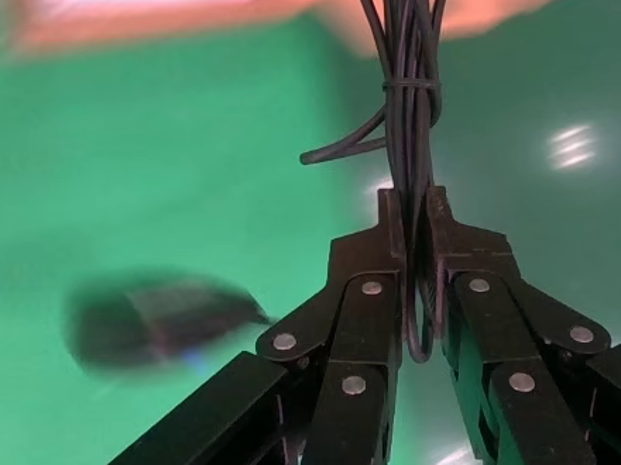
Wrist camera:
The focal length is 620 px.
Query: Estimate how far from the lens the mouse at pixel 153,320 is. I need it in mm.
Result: 388 millimeters
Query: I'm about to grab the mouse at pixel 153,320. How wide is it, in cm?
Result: 5.8 centimeters
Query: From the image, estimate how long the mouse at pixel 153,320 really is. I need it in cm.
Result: 12.2 centimeters
